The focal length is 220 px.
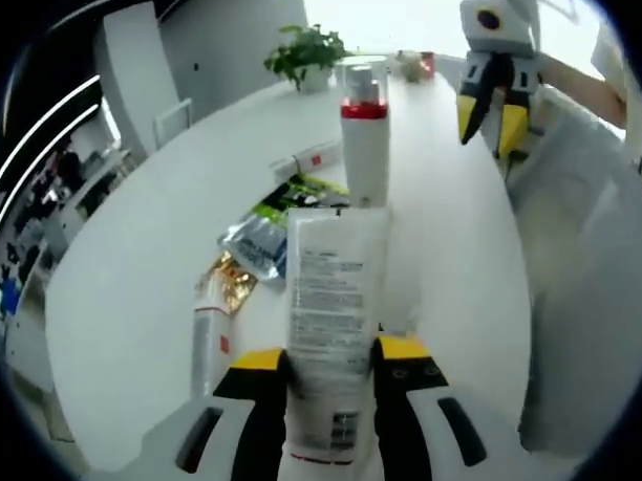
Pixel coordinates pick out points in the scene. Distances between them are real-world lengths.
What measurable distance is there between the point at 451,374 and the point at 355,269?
0.126 m

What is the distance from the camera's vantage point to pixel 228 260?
0.240 m

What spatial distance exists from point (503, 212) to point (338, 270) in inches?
10.38

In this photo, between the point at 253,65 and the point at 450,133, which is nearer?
the point at 450,133

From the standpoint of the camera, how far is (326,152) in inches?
12.86

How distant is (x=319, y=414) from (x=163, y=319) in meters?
0.213

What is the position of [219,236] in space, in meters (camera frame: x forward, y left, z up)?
(0.273, 0.133, 0.005)

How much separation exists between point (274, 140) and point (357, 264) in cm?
44.7

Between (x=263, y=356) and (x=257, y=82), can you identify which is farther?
(x=257, y=82)

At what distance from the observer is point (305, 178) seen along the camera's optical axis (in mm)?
317

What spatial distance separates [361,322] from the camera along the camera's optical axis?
101 mm

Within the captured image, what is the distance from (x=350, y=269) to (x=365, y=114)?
0.389 feet

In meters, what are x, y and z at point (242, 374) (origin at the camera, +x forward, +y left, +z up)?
(0.077, 0.033, -0.056)

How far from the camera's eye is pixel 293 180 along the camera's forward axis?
0.318m

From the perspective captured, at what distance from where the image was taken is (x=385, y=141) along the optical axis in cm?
16.6

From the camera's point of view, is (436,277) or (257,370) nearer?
(257,370)

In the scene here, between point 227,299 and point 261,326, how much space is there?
4.6cm

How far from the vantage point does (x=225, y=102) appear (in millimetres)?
2484

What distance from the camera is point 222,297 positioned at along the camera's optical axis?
0.195 meters

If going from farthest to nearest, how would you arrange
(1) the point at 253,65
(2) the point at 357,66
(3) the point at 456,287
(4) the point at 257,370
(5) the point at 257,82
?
(5) the point at 257,82
(1) the point at 253,65
(3) the point at 456,287
(2) the point at 357,66
(4) the point at 257,370

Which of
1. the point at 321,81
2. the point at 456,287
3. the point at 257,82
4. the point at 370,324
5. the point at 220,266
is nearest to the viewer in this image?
the point at 370,324

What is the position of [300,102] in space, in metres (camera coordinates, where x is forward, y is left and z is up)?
(0.710, 0.079, 0.509)

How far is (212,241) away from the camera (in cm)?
27.0
